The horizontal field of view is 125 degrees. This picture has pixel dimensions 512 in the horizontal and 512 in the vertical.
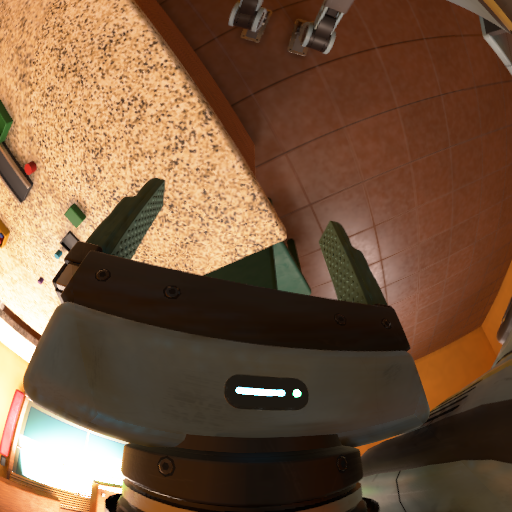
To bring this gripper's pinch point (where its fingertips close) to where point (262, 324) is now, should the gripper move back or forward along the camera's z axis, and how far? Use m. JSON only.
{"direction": "back", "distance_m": 0.091}

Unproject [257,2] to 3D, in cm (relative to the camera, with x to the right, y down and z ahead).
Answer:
(0.4, -69.4, 36.9)

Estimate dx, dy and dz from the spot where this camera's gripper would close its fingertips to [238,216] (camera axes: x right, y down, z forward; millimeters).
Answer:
(-31, -54, 336)

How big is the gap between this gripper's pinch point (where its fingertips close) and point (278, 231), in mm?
367

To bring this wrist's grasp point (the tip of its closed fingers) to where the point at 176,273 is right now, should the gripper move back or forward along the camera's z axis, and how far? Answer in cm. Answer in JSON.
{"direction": "back", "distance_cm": 8.6}

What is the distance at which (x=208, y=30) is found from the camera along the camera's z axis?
72.5 cm

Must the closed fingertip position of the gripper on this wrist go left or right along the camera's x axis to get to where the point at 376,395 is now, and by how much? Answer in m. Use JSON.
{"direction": "right", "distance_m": 0.037}

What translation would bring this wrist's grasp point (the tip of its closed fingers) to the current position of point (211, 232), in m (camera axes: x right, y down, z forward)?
(-0.093, -0.023, 0.361)

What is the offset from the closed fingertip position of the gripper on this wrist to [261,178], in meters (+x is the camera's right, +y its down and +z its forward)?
(0.036, -0.405, 1.114)

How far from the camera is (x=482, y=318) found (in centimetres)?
260.5

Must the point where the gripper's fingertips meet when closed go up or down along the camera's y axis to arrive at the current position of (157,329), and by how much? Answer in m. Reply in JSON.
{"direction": "down", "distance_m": 0.046}

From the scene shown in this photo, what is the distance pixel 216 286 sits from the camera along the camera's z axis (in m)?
0.065

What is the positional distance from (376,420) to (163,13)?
1.310 metres

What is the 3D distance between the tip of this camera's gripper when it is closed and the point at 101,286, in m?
0.110

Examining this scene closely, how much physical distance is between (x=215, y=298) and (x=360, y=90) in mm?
1337

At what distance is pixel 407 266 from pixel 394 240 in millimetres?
380

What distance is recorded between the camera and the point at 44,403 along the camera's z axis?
27 millimetres

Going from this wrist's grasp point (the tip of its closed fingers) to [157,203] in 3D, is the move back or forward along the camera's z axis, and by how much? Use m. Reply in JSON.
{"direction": "back", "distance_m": 0.021}

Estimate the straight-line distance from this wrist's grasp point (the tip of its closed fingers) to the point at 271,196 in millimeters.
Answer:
1233

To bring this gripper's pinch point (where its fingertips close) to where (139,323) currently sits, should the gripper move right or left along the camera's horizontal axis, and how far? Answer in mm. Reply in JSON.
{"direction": "left", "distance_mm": 22}
